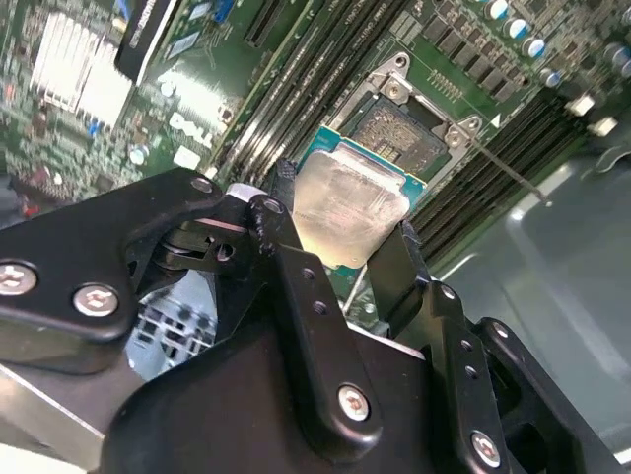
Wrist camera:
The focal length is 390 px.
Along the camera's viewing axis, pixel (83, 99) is 20.6 cm out.
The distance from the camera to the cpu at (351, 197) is 14.2 cm.
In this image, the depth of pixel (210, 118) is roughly 22.0 cm.
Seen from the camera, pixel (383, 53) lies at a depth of 20.0 cm.
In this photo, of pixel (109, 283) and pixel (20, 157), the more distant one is pixel (20, 157).
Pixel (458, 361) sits 8.6 cm from the camera.
